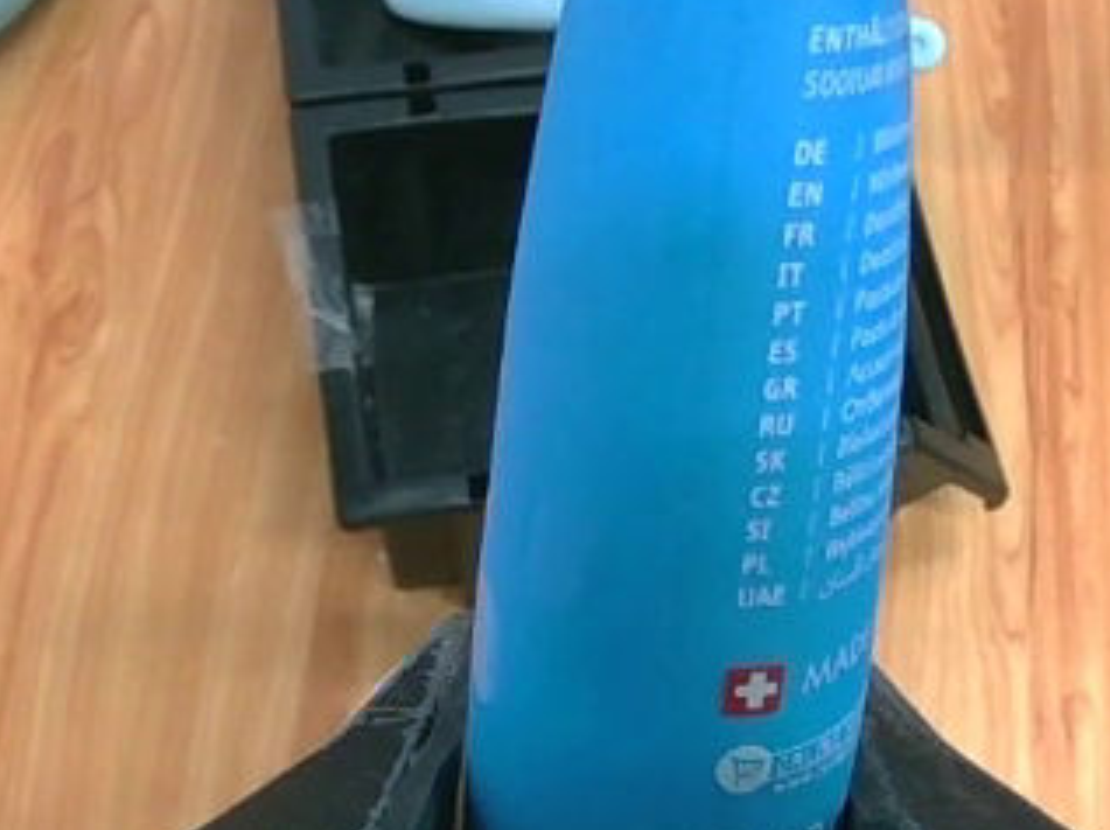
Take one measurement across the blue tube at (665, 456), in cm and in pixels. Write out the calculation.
True size ≈ 2.3 cm
Endpoints: (498, 438), (891, 482)
Size in the image = sqrt((891 - 498)^2 + (482 - 438)^2) = 395 px
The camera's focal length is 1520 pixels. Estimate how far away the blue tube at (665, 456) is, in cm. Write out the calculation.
Depth = focal length * true size / size in the image = 1520 * 2.3 / 395 = 8.9 cm
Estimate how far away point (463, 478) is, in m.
0.358
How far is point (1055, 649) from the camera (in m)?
0.437
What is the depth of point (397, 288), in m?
0.459
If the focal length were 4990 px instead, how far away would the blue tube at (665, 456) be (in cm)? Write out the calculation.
Depth = focal length * true size / size in the image = 4990 * 2.3 / 395 = 29.1 cm
